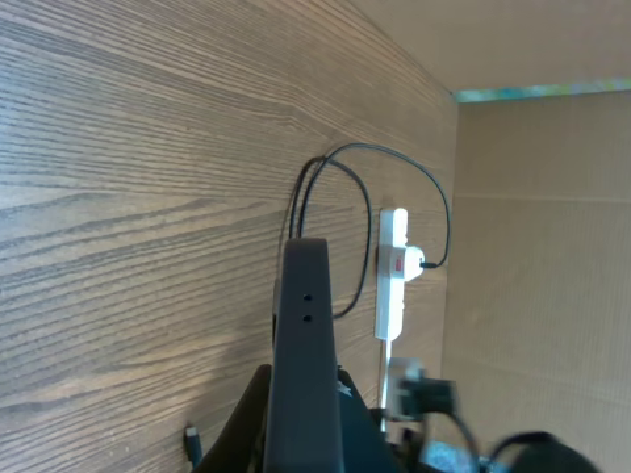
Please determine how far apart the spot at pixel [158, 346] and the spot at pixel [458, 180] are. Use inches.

32.4 inches

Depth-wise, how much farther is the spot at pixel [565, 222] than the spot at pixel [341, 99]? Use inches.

13.2 inches

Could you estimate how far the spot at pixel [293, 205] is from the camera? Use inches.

18.0 inches

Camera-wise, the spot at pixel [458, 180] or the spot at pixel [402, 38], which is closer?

The spot at pixel [402, 38]

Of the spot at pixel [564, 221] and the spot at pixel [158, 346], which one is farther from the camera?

The spot at pixel [564, 221]

